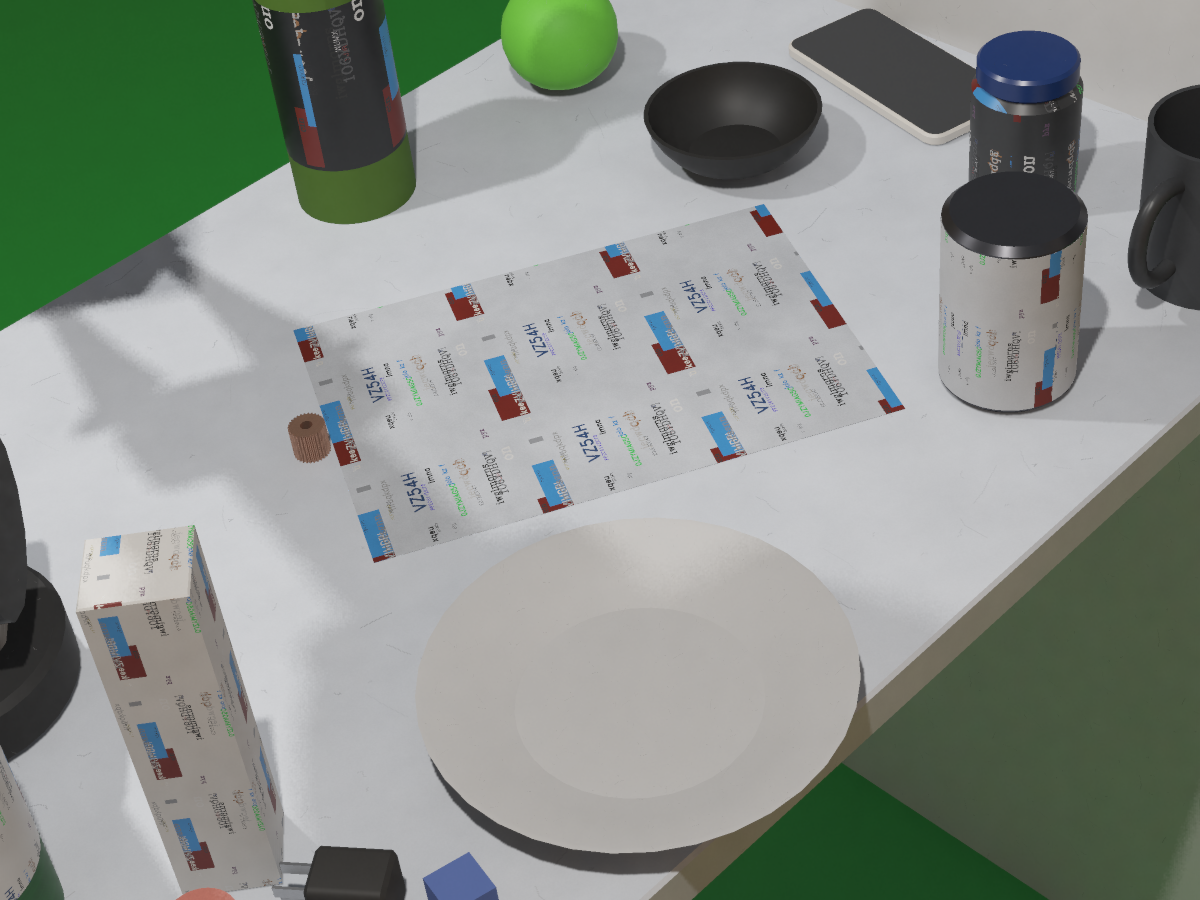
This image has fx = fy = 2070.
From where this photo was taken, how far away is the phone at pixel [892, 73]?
Around 135.3cm.
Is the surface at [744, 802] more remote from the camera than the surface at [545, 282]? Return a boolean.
False
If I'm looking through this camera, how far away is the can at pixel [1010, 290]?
It's roughly 104.9cm from the lens.
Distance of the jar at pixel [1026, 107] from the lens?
Approximately 118.3cm.
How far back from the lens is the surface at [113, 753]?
Estimated at 98.8cm.
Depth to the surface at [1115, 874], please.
Close to 177.0cm.
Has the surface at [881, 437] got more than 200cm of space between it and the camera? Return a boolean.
False
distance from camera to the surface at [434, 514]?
Its depth is about 109.1cm.
